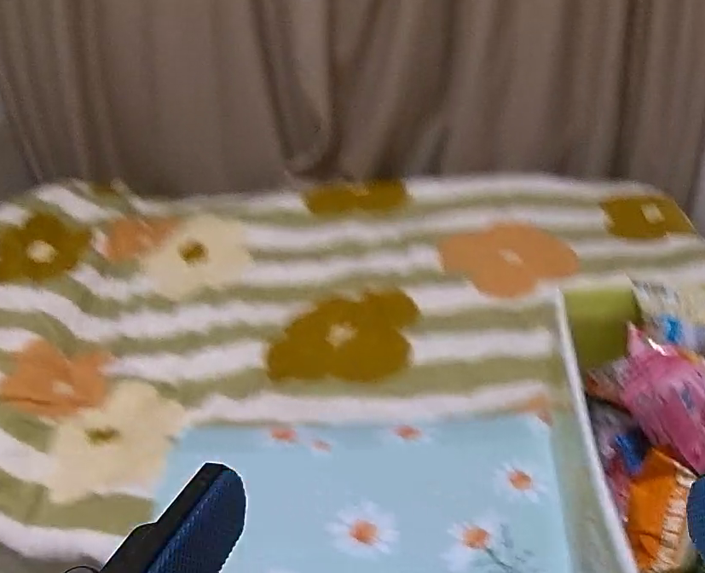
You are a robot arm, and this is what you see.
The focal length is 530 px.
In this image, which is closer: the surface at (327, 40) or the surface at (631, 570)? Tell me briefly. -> That would be the surface at (631, 570).
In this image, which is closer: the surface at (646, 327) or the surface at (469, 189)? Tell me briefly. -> That would be the surface at (646, 327).
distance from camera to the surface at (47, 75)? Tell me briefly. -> About 1.38 m from the camera.
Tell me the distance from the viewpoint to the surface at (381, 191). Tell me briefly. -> It's roughly 1.37 m from the lens.
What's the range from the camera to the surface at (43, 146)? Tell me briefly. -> I'd say 1.50 m.
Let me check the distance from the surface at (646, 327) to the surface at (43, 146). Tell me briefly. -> I'd say 1.78 m.
